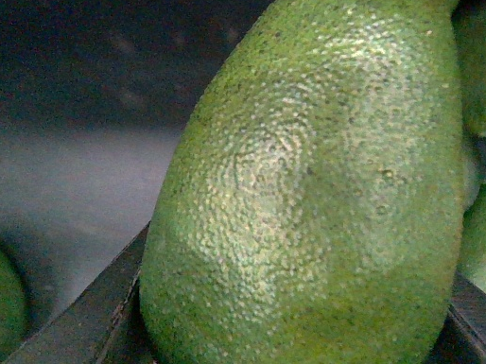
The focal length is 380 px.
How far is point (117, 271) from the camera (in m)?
0.07
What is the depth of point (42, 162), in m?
0.28
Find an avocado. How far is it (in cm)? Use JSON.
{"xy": [317, 185], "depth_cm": 5.6}
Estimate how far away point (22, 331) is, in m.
0.26
